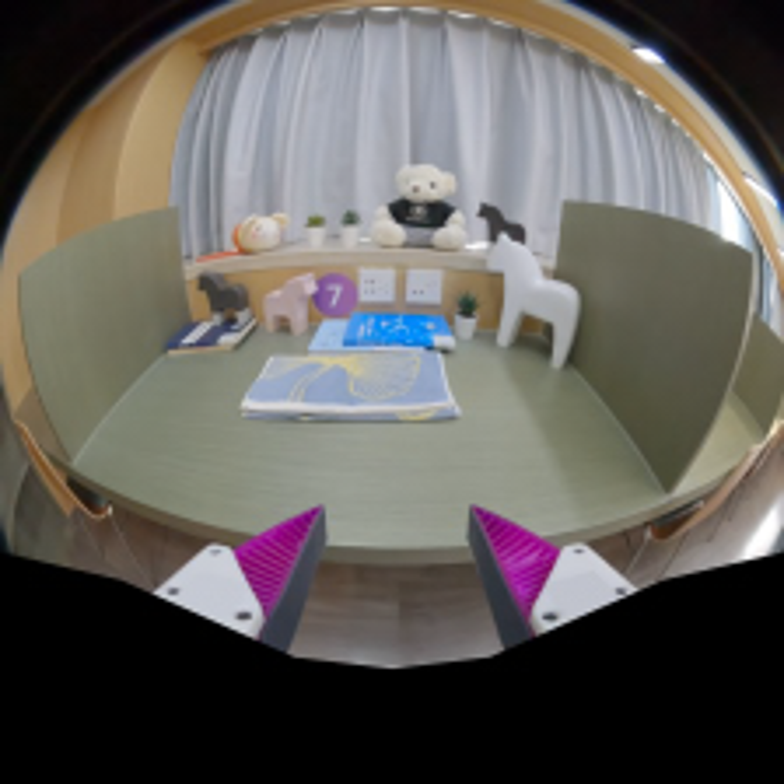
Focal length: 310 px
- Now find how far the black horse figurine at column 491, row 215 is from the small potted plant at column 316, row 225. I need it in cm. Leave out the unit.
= 48.8
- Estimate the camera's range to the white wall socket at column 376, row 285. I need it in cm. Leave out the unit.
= 72.8
